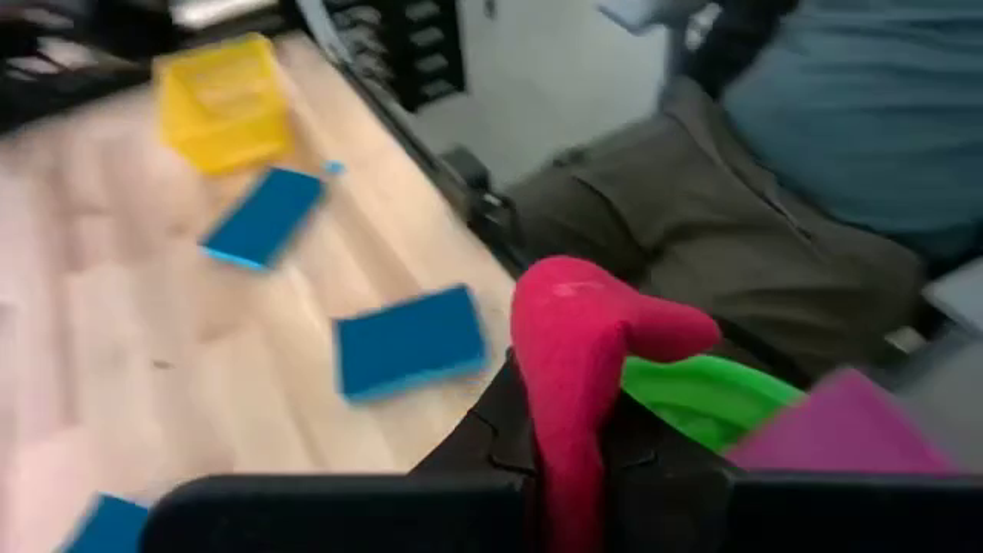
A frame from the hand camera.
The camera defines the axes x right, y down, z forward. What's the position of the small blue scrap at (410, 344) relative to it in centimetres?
(-6.0, 4.5, 35.0)

